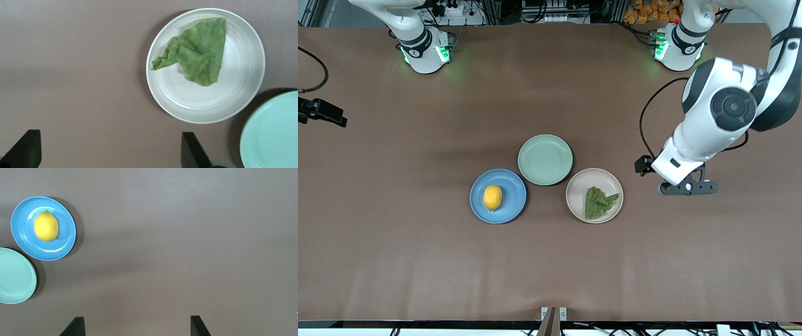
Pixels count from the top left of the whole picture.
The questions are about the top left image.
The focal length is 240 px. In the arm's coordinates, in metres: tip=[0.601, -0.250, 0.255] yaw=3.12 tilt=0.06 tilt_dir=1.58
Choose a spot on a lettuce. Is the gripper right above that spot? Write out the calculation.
Lettuce: pixel (197, 52)
Going straight down, the gripper lands at: (120, 66)
Error right in the picture ~ 0.128 m
Error up in the picture ~ 0.026 m
Picture right, in the arm's axes = (cos(yaw), sin(yaw)) = (cos(3.12), sin(3.12)) = (-1.000, 0.022)
Picture up, in the arm's axes = (-sin(yaw), cos(yaw)) = (-0.022, -1.000)
Move = error right * picture right + error up * picture up = 0.128 * (-1.000, 0.022) + 0.026 * (-0.022, -1.000) = (-0.129, -0.023) m
Goal = tip + move = (0.601, -0.250) + (-0.129, -0.023) = (0.472, -0.273) m
Length of the move = sqrt((-0.129)**2 + (-0.023)**2) = 0.131 m
Lined up (within 0.02 m)? 0.131 >= 0.02, so no
